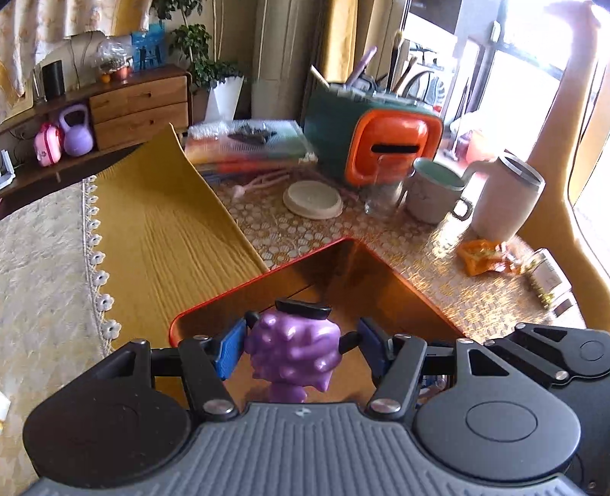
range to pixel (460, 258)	35.8 centimeters.
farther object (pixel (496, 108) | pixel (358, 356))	Pixel (496, 108).
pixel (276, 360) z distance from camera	12.7 centimeters.
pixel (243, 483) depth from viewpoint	3.8 centimeters.
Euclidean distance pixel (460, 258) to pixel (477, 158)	227.9 centimeters.
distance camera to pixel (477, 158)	204.1 centimeters.
